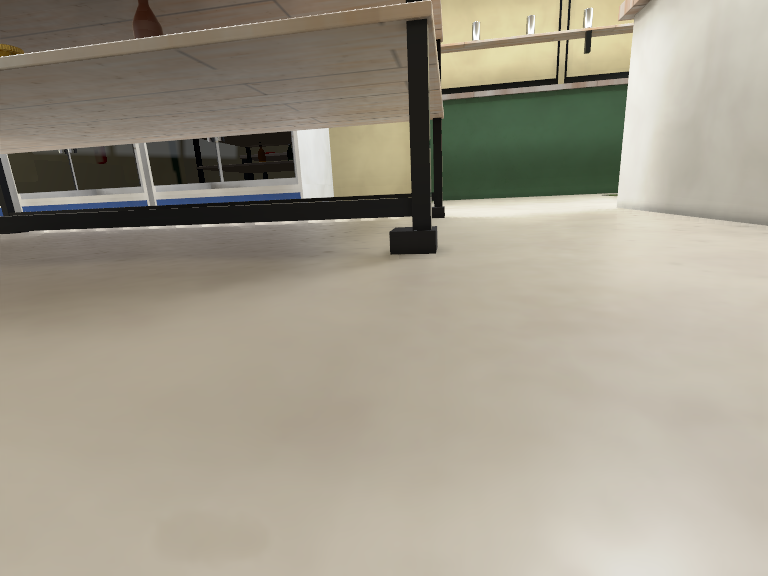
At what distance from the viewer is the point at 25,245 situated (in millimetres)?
1502

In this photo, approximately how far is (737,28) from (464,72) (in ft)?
11.14

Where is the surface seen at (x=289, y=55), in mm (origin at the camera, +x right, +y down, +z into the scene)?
(-219, -539, 904)

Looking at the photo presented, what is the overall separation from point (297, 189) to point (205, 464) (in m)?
2.99

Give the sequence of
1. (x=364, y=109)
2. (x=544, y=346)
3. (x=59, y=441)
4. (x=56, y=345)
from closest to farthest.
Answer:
(x=59, y=441)
(x=544, y=346)
(x=56, y=345)
(x=364, y=109)

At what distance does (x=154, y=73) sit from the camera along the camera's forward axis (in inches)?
38.70

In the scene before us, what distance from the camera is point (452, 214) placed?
6.743 ft

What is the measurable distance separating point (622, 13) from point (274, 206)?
190.8cm

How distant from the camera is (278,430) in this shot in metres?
0.23

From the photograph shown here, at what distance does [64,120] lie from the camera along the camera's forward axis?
146.5cm

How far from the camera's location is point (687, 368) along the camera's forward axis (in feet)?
0.93

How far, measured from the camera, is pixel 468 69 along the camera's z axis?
4.13m

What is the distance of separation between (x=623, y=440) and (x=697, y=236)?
934 mm

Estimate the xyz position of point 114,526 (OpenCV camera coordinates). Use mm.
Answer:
(-118, 104, 170)

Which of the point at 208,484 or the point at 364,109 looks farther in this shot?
the point at 364,109

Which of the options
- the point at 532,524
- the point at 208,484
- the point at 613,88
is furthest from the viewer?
the point at 613,88

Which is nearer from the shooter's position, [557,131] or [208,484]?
[208,484]

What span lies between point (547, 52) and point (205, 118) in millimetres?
3810

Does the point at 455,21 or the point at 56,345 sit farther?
the point at 455,21

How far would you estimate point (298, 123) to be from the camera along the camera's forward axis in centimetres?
176.3

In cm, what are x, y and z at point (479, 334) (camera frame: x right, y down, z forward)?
(9.1, 4.4, 37.0)

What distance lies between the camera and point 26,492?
193 millimetres

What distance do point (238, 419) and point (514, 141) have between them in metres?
4.50
